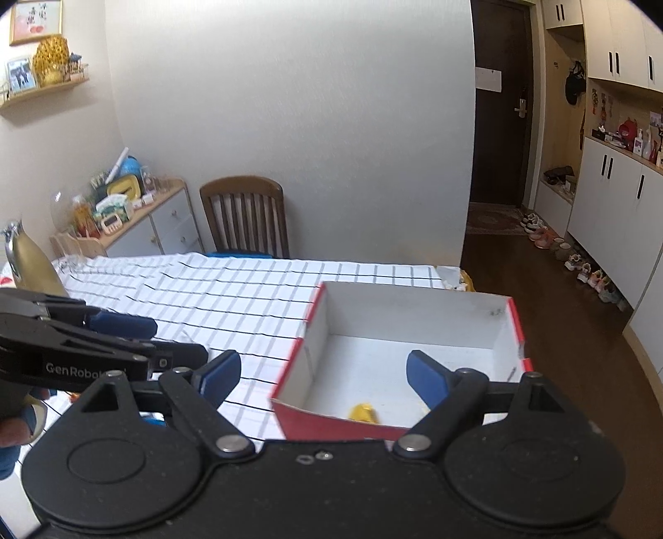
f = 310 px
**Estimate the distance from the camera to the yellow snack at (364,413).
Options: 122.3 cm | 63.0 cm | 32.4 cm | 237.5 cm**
32.4 cm

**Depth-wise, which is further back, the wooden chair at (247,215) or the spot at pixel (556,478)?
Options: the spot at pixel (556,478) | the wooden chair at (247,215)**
the wooden chair at (247,215)

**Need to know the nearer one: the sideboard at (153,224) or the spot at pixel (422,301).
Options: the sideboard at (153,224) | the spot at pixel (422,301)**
the spot at pixel (422,301)

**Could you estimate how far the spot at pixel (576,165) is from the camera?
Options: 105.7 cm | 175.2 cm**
175.2 cm

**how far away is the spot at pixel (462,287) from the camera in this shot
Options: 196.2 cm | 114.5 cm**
114.5 cm

